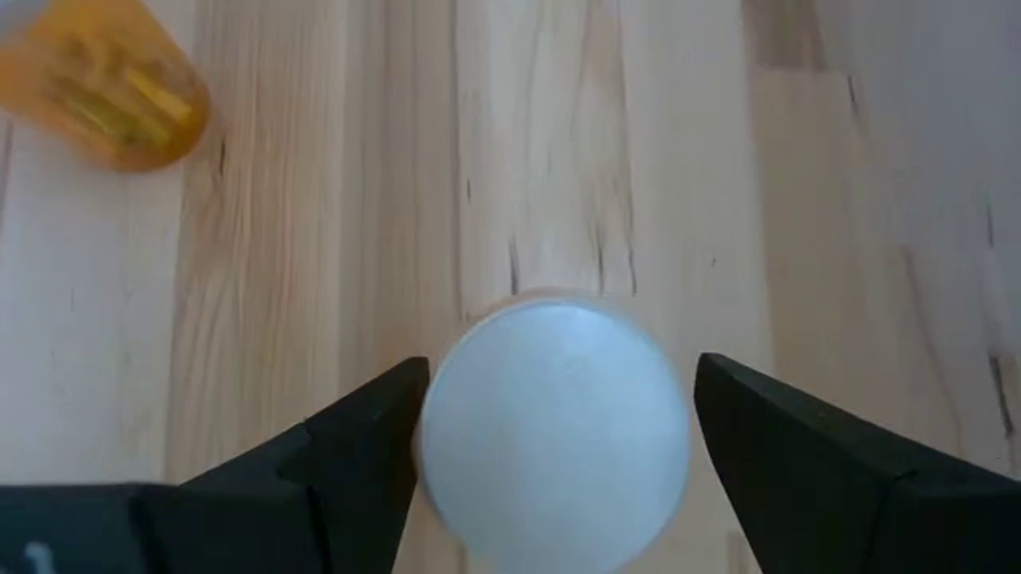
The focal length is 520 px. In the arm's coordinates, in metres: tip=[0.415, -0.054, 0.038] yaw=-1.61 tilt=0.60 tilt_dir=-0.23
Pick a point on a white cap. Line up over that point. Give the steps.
White cap: at (557, 407)
Where the gripper would land: (569, 379)
Gap right in the picture ≈ -0.008 m
Gap up in the picture ≈ -0.006 m
Picture right, in the arm's axes = (cos(yaw), sin(yaw)) = (cos(-1.61), sin(-1.61)) = (-0.039, -0.999)
Picture up, in the arm's axes = (-sin(yaw), cos(yaw)) = (0.999, -0.039)
Move = gap right × picture right + gap up × picture up = -0.008 × (-0.039, -0.999) + (-0.006) × (0.999, -0.039) = (-0.006, 0.008) m
Target = tip + move = (0.415, -0.054) + (-0.006, 0.008) = (0.409, -0.046) m
Distance to move = √((-0.006)² + 0.008²) = 0.010 m
Lined up already (within 0.02 m)? 0.010 < 0.02, so yes
